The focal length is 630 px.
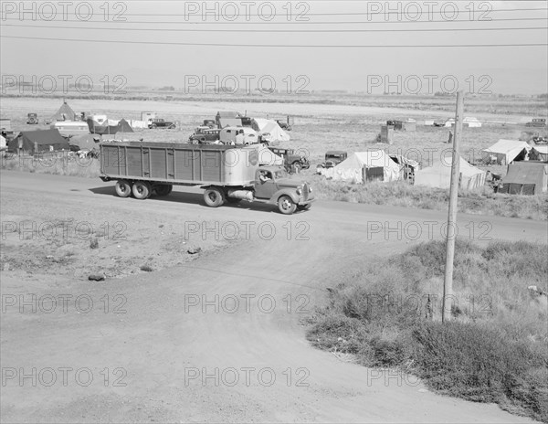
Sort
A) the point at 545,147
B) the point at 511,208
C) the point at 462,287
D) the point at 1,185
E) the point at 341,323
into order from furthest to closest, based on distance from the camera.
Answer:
the point at 545,147 > the point at 1,185 > the point at 511,208 > the point at 462,287 > the point at 341,323

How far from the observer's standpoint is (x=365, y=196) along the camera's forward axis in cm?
2911

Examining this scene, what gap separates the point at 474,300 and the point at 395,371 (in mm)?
4427

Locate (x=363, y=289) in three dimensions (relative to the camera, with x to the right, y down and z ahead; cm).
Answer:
(213, 183, 1498)

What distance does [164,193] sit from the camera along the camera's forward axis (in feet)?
93.7

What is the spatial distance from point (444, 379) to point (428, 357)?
670 mm

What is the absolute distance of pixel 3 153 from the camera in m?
47.0

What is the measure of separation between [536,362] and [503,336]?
889mm

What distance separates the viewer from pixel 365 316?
14086mm

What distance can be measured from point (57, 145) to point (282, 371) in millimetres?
40136

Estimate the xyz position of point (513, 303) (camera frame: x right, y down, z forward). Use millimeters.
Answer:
(5850, 2240, 15438)

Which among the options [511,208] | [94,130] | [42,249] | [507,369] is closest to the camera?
[507,369]

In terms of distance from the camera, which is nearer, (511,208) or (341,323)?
(341,323)

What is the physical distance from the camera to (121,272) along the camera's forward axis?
62.0 feet

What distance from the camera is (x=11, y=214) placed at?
85.9 ft

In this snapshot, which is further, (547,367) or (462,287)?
(462,287)

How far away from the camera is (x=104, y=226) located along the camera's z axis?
2353 centimetres

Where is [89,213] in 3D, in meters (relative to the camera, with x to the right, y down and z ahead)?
(-7.34, 0.05, 25.23)

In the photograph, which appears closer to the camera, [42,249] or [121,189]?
[42,249]

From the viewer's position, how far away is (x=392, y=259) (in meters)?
18.5

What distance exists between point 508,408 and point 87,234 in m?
16.5

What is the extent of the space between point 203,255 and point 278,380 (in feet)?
29.8

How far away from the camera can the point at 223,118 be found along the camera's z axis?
7419 centimetres
